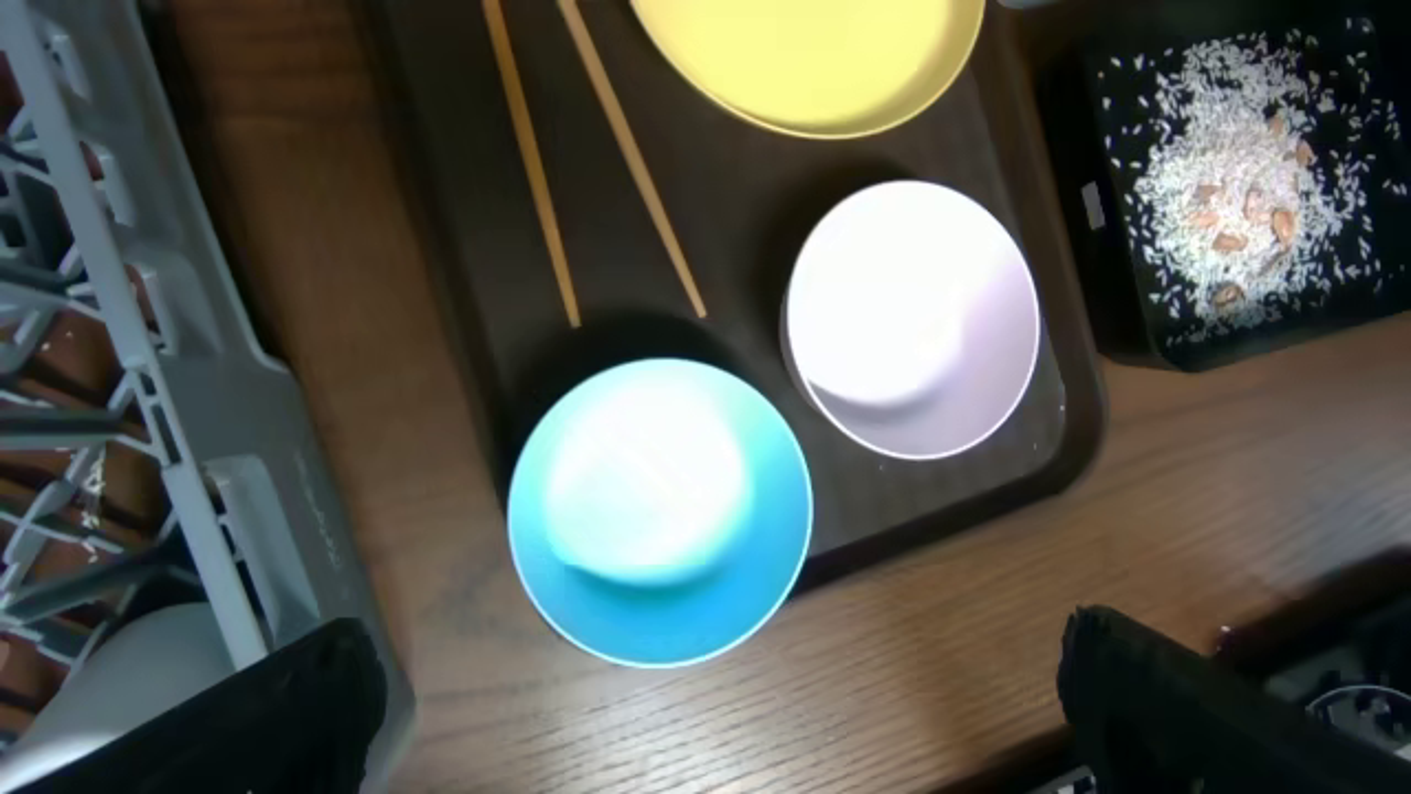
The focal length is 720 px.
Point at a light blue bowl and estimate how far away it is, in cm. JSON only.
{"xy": [658, 486], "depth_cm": 32.3}
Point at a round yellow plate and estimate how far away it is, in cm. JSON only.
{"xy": [821, 67], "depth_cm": 34.8}
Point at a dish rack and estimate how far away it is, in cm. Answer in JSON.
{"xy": [203, 406], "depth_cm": 21.0}
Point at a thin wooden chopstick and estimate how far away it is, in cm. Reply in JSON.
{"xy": [625, 135], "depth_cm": 32.7}
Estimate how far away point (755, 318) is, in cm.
33.8
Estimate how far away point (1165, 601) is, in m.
0.390
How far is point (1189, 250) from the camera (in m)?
0.396
